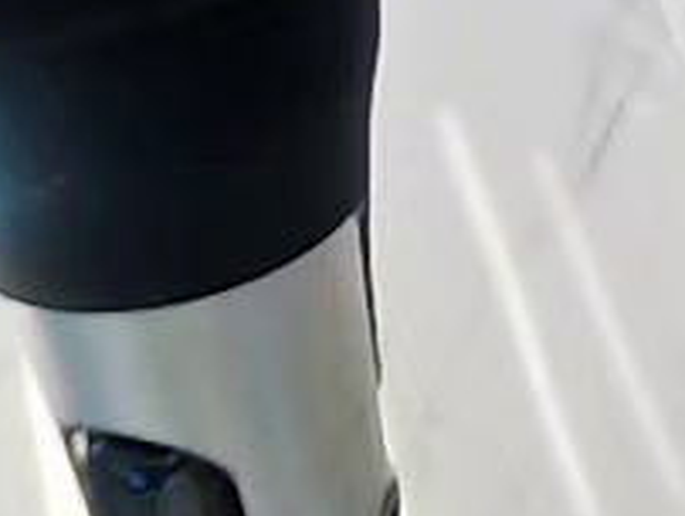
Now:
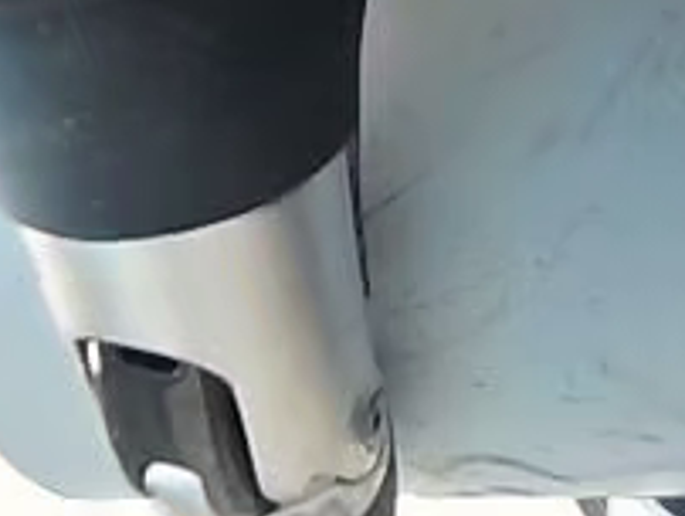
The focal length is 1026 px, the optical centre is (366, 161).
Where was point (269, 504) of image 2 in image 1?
on the gripper
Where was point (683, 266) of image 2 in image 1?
out of view
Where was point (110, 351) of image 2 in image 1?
on the gripper
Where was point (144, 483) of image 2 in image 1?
on the gripper
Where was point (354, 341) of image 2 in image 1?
on the gripper
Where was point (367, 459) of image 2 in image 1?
on the gripper
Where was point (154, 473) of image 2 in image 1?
on the gripper
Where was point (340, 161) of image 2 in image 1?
on the gripper
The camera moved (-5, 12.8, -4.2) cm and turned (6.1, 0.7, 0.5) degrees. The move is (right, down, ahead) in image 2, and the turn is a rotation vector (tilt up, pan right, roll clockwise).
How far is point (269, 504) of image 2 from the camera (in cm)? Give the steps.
Match in image 1: it moves with the camera, so can't triangulate
Depth ≈ 7.8 cm
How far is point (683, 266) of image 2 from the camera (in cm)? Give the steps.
Match in image 1: out of view, so can't triangulate
Depth ≈ 8.6 cm
